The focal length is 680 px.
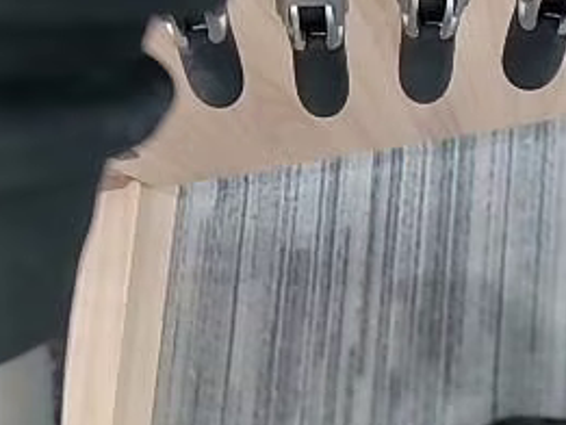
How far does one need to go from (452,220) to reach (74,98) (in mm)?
593

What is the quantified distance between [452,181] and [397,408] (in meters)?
0.215

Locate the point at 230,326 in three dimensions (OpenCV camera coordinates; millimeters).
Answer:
(-52, 112, 672)

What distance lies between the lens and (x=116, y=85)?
0.206 feet

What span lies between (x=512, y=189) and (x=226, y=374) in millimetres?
322

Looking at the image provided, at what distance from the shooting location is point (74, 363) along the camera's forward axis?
0.639 metres

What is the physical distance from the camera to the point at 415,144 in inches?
25.41

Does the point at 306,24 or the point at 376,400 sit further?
the point at 376,400

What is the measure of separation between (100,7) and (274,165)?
2.028ft

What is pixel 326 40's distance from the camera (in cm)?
16.5

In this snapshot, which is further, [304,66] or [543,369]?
[543,369]

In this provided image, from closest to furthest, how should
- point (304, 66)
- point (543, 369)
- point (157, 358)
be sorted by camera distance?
1. point (304, 66)
2. point (543, 369)
3. point (157, 358)

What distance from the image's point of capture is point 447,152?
638 millimetres

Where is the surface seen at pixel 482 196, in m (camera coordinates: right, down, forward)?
(0.181, -0.015, 0.622)

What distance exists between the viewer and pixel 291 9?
152mm

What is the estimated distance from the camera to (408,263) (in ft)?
2.072

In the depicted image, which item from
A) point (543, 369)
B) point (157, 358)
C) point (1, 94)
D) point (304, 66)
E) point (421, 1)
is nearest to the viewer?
point (1, 94)

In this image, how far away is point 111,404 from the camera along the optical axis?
62.1 cm

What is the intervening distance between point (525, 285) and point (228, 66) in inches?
19.44

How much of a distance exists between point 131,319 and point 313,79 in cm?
50.1

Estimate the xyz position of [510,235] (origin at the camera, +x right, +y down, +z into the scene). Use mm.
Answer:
(203, 20, 609)

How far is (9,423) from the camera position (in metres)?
0.071

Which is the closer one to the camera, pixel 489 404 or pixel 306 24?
pixel 306 24
